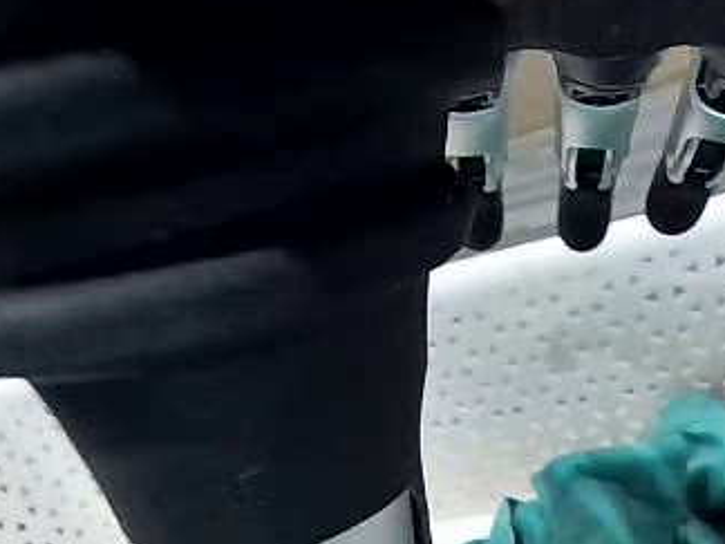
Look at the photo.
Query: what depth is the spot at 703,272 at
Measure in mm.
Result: 234 millimetres
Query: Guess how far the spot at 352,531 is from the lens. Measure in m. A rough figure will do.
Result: 0.06 metres
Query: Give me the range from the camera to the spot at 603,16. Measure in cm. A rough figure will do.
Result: 8 centimetres
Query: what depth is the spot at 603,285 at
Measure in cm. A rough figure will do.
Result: 25 centimetres
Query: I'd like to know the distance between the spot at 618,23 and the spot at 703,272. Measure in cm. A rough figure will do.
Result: 19 centimetres
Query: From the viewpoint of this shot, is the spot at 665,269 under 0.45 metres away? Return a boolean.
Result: true
